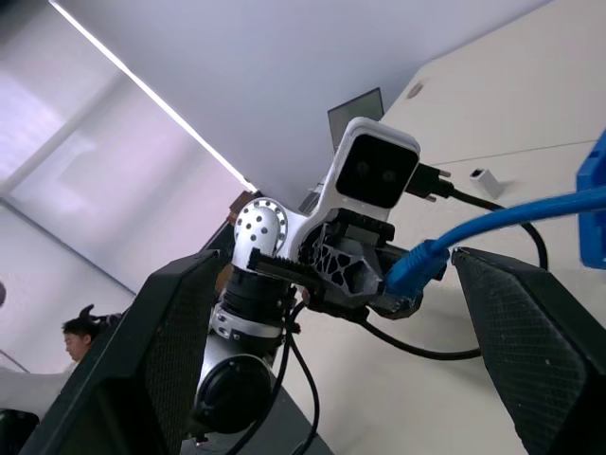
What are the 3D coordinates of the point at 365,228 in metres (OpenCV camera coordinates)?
(0.038, 0.001, 0.212)

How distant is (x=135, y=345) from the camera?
6.0 centimetres

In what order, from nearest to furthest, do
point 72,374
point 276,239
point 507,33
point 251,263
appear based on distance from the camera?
point 72,374 → point 251,263 → point 276,239 → point 507,33

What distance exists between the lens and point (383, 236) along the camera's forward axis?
0.212 meters

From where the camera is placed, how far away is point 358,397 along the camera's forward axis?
1.202 feet

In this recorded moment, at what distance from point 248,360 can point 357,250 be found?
5.42 inches

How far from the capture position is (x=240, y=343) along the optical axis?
29.2 cm

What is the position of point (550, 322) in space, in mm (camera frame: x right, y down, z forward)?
(44, 17, 64)

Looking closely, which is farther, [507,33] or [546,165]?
[507,33]

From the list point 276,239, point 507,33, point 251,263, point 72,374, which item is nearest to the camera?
point 72,374

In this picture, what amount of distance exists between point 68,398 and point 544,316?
0.079 m

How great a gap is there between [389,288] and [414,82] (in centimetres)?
82.8

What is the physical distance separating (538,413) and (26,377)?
353 millimetres

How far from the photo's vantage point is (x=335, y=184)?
0.217 metres

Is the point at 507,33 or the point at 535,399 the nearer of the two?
the point at 535,399

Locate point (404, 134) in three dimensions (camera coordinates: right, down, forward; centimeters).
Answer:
(5.9, -5.2, 20.7)

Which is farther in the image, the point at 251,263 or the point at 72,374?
the point at 251,263

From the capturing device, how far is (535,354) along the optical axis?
0.068m

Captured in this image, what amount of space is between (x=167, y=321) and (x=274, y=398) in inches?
9.76

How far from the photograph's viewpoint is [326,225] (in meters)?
0.216

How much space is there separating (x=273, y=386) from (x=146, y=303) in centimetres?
25.2

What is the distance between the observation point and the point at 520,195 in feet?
1.242

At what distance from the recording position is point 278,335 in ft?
1.009
